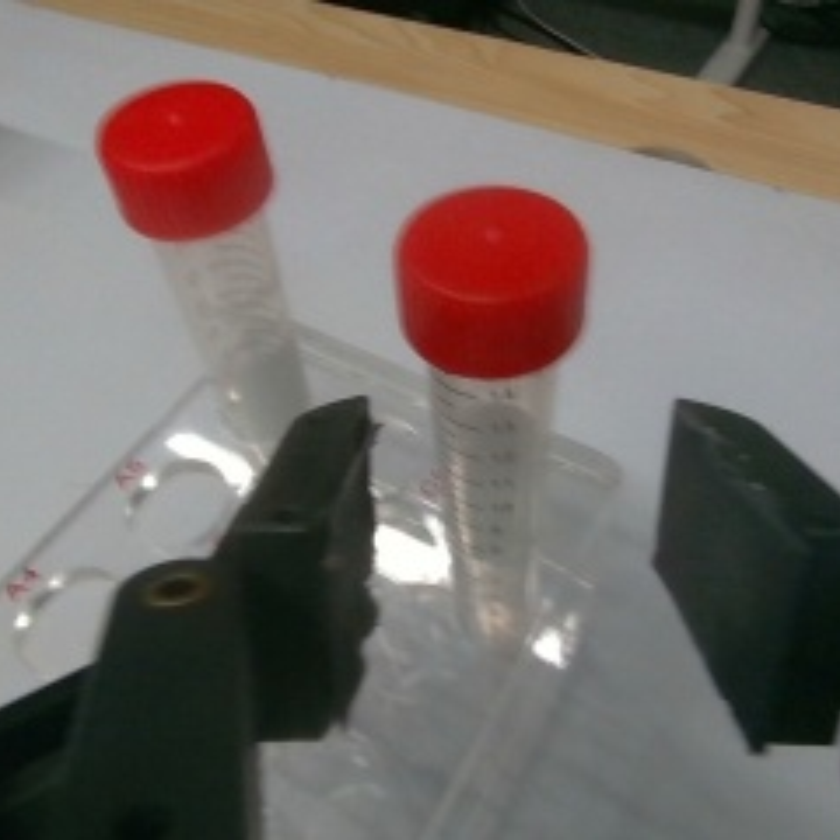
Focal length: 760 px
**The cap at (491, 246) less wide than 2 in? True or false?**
true

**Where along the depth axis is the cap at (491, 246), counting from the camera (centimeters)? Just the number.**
7.8

